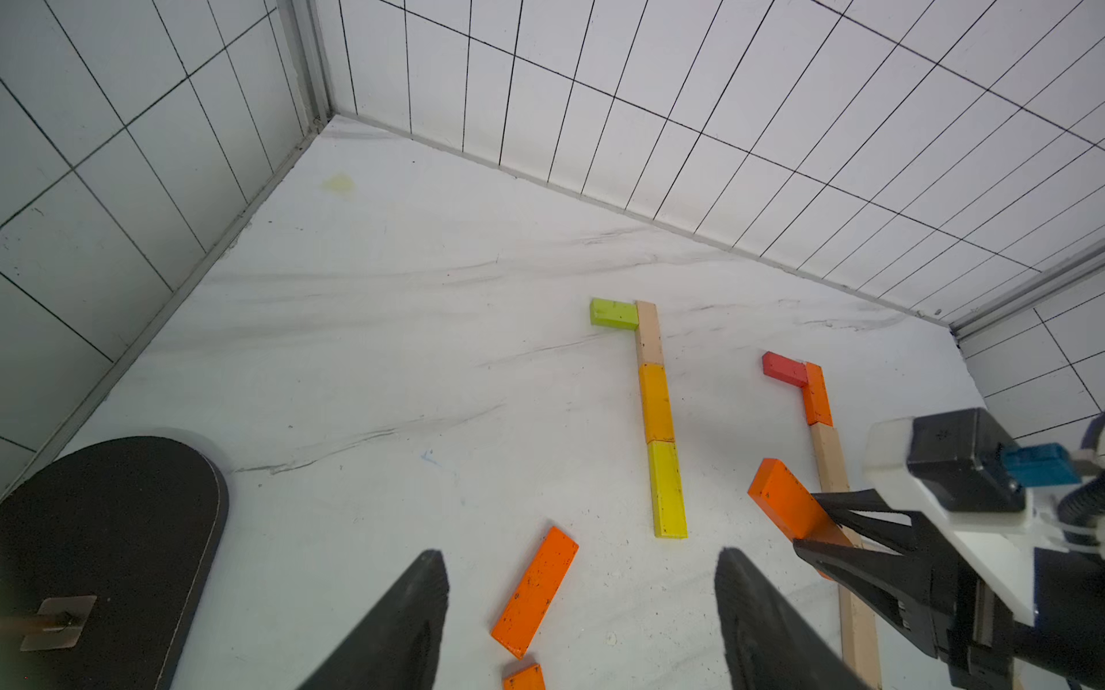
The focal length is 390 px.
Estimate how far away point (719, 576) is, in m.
0.090
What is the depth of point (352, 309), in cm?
40.0
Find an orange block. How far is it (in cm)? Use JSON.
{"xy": [515, 628], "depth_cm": 30.2}
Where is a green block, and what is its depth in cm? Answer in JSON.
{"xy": [616, 314], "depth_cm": 48.2}
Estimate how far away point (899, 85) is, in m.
0.467
